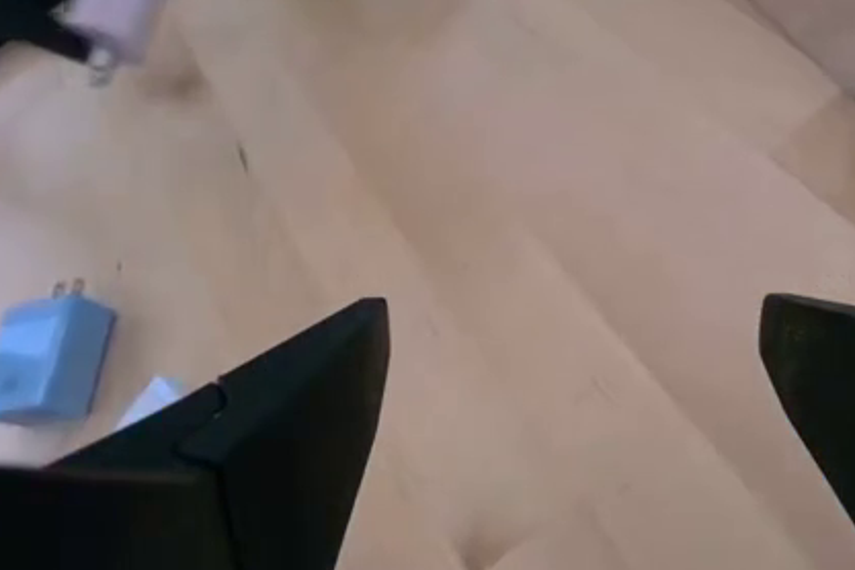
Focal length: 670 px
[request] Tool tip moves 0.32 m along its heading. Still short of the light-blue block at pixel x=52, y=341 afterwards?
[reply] No.
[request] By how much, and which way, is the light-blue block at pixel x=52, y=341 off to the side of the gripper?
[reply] 23.4 cm left to line up with the light-blue block at pixel x=52, y=341.
